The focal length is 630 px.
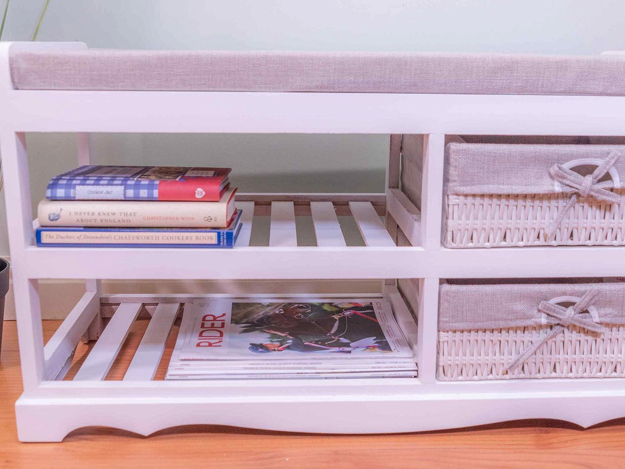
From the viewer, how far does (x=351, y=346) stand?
1040 mm

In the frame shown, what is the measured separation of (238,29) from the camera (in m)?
1.30

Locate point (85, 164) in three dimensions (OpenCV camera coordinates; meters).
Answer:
(-0.43, -0.13, 1.20)

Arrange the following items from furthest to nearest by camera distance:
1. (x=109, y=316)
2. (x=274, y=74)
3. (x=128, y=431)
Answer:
(x=109, y=316), (x=128, y=431), (x=274, y=74)

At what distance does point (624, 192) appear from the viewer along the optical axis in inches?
34.2

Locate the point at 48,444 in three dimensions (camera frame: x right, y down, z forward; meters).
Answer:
(-0.38, 0.30, 0.93)

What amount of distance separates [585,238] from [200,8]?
2.86 feet

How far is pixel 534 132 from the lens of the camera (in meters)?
0.84

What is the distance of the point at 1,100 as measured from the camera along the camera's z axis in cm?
83

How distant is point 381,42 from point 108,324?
0.78 m

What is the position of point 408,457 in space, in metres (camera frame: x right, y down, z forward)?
(0.14, 0.32, 0.88)

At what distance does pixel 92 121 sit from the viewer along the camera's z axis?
0.84 metres

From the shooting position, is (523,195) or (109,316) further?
(109,316)

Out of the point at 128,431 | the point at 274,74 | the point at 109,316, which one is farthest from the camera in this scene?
the point at 109,316

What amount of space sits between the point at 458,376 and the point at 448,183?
0.29 m

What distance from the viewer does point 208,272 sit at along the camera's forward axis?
0.88m

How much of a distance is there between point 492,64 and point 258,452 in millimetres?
629

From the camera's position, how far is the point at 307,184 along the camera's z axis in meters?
1.40

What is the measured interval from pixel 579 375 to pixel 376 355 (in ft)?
1.01

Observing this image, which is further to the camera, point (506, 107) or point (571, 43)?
point (571, 43)

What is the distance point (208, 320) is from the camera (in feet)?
3.80

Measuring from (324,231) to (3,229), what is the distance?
0.78 m

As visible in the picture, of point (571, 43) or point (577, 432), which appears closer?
point (577, 432)
